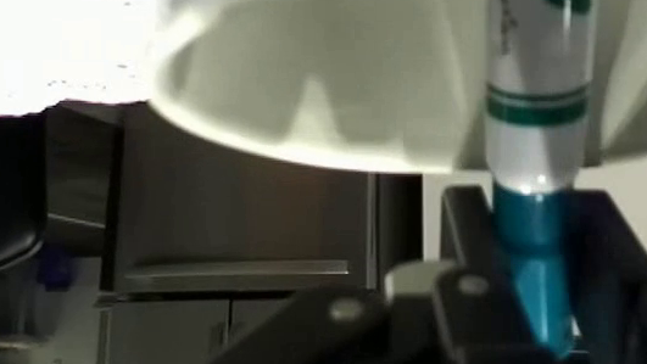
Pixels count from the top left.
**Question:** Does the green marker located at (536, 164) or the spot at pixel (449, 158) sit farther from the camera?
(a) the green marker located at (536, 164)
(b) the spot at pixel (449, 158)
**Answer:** b

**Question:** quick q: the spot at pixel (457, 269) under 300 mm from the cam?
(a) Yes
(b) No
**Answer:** a

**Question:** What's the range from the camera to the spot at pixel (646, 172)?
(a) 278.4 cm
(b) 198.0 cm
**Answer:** a

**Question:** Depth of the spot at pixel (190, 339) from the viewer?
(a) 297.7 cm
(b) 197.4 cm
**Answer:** a

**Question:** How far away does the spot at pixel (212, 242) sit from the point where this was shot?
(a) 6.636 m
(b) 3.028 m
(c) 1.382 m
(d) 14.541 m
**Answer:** b

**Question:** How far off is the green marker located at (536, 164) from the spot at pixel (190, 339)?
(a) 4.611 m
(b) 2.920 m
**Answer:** b

